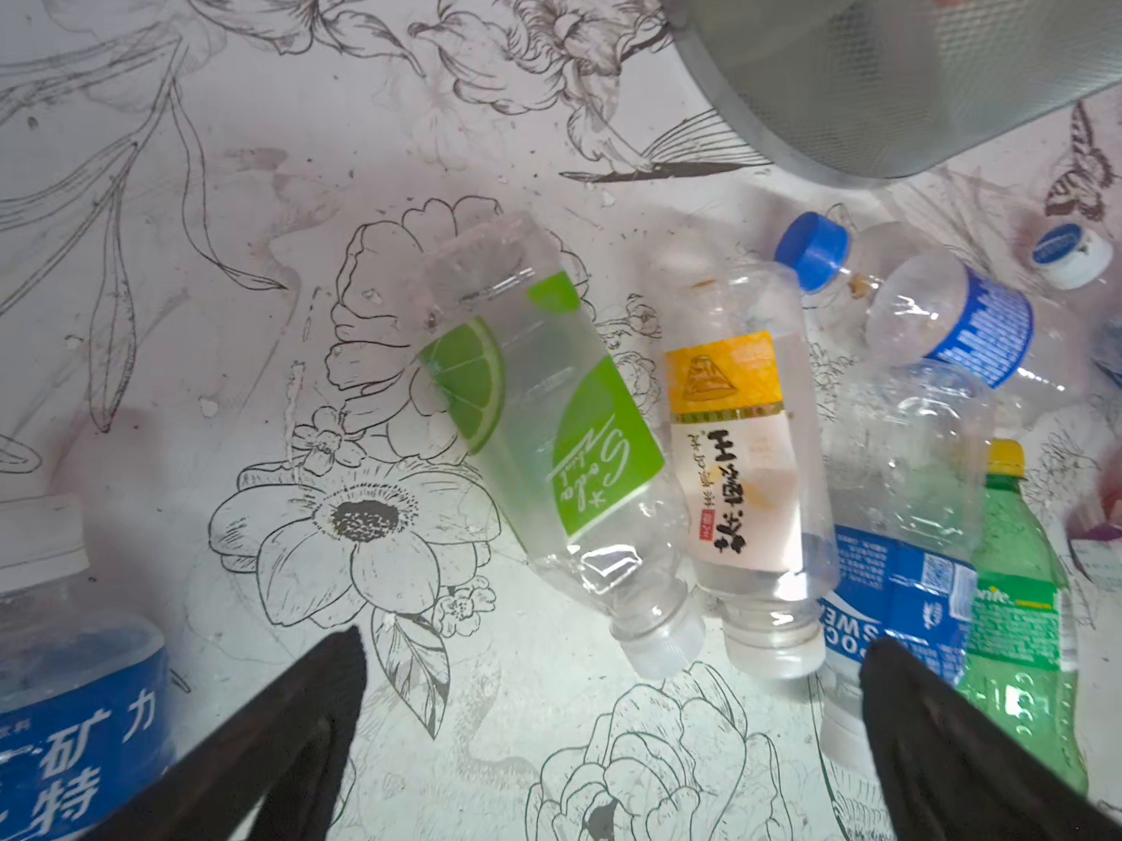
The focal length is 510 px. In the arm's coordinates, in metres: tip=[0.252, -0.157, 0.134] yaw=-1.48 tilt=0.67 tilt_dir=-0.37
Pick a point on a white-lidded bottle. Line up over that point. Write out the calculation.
White-lidded bottle: pixel (27, 718)
Spot straight below the gripper: (513, 543)
Error right in the image ≈ -0.120 m
Error up in the image ≈ -0.021 m
Image right, in the arm's axes = (cos(yaw), sin(yaw)) = (cos(-1.48), sin(-1.48)) = (0.091, -0.996)
Image up, in the arm's axes = (-sin(yaw), cos(yaw)) = (0.996, 0.091)
Move = error right * image right + error up * image up = -0.120 * (0.091, -0.996) + (-0.021) * (0.996, 0.091) = (-0.032, 0.118) m
New position = tip + move = (0.252, -0.157) + (-0.032, 0.118) = (0.220, -0.039) m
Length of the move = sqrt((-0.032)^2 + 0.118^2) = 0.122 m
Already lined up (within 0.02 m)? 0.122 >= 0.02, so no
